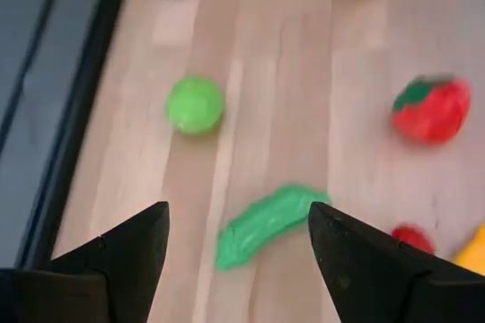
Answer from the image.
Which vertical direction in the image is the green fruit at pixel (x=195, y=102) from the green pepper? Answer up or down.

up

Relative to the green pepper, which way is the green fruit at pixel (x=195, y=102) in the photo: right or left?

left

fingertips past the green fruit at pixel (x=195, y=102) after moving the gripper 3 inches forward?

no

